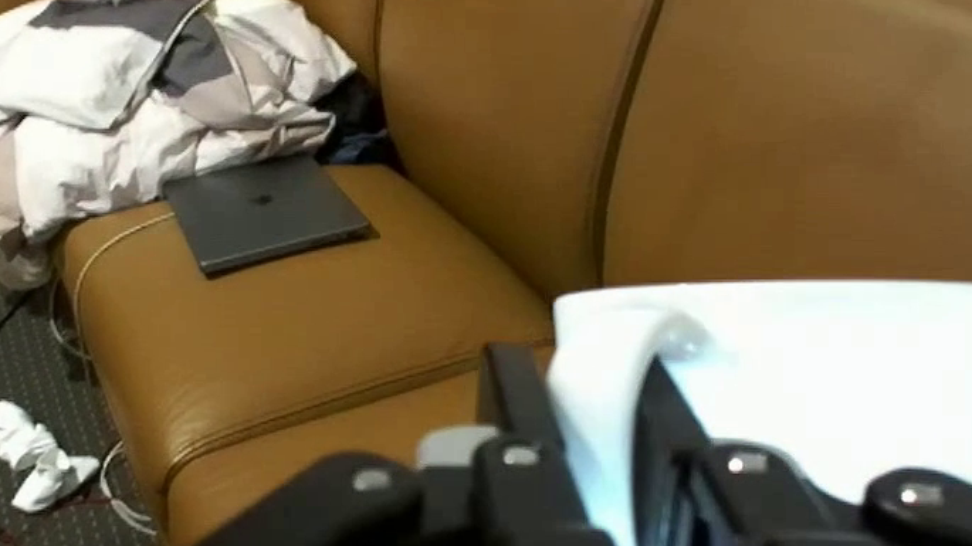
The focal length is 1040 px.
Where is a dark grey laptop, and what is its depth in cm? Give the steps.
Position in the image: (266, 213)
Endpoints: (182, 232), (343, 190)
Span in pixels = sqrt((343 - 182)^2 + (232 - 190)^2) = 166 px
Actual span ≈ 22.6 cm
Distance = focal length * actual span / span in pixels = 1040 * 22.6 / 166 = 141.6 cm
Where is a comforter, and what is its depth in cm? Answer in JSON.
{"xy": [129, 94], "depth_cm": 154.6}
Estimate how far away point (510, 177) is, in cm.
126.9
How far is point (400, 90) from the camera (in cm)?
149.7
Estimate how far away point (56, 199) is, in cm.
151.3
